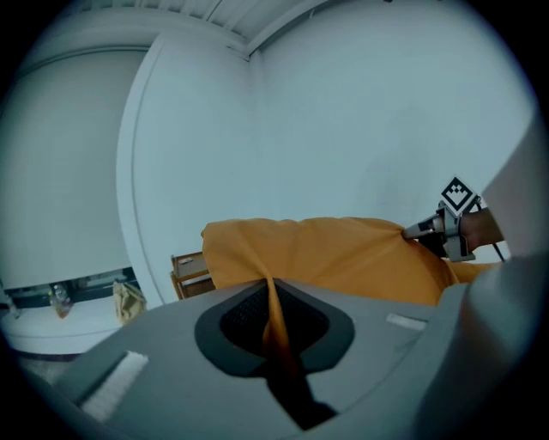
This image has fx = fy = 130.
depth to pixel 316,177 (cm):
81
distance camera to pixel 285,114 (cm):
86
pixel 229,104 distance to camera (cm):
84
pixel 186,195 distance to camera (cm):
73
